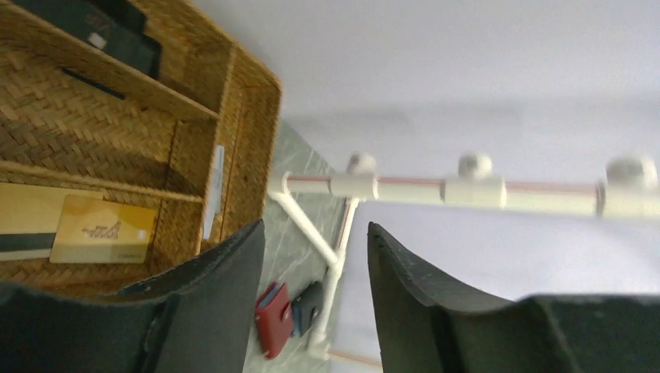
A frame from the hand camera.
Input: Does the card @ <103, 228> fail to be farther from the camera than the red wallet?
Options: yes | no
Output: yes
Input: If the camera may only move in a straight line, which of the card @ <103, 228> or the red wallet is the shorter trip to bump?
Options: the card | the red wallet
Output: the card
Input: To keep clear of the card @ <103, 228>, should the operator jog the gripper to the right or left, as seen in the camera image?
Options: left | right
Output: right
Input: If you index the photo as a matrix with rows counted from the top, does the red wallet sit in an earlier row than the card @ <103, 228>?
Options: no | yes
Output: no
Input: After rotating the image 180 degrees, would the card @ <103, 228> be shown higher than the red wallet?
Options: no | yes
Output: no
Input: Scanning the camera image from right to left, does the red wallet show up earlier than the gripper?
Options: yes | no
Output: no
